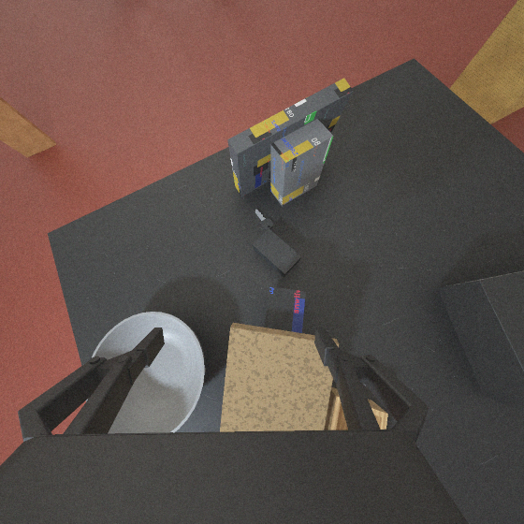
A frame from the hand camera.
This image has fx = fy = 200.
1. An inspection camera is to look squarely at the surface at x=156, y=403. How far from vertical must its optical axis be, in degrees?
About 35°
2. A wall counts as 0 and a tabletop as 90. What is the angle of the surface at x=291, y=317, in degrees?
About 90°
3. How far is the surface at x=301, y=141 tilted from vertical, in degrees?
About 90°
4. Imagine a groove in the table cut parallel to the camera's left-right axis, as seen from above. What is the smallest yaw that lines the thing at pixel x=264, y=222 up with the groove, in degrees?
About 56°
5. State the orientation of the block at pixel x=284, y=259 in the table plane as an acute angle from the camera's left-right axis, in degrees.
About 44°
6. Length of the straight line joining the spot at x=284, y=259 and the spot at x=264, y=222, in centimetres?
About 8.0 centimeters
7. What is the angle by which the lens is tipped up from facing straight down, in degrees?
About 16°
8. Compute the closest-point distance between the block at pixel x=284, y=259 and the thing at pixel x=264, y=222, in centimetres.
About 0.8 centimeters
